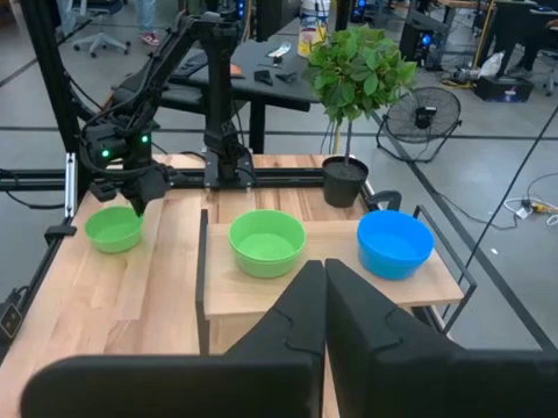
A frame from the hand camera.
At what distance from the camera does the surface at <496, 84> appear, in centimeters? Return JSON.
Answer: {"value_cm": 396.9}
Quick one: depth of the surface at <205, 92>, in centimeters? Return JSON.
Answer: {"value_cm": 132.9}
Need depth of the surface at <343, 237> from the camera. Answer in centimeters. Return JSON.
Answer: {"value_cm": 66.6}
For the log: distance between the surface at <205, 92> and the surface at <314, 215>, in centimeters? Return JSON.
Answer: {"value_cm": 67.1}
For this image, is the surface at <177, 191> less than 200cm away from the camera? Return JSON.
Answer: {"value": true}
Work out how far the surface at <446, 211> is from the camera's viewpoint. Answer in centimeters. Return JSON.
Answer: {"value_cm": 238.9}
